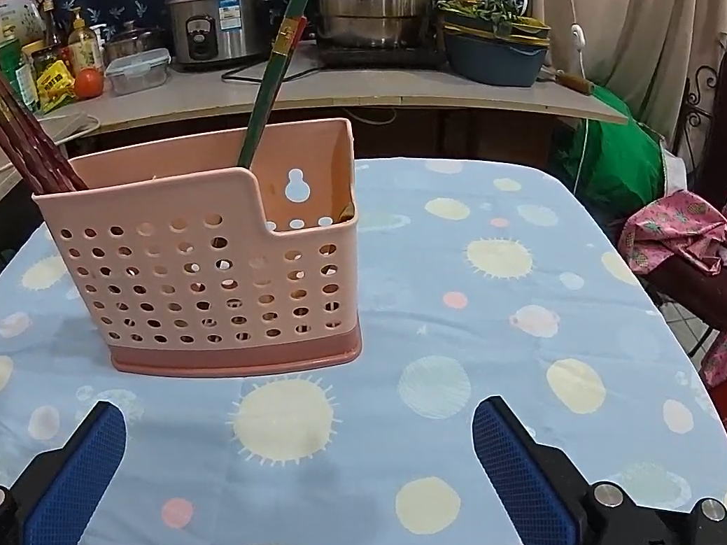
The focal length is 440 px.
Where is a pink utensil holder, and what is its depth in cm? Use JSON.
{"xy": [206, 268], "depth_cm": 23.7}
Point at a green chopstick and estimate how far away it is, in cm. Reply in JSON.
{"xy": [291, 28], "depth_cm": 16.3}
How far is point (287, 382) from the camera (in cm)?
28.0
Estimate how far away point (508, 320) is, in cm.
30.1
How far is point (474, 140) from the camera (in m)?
0.82
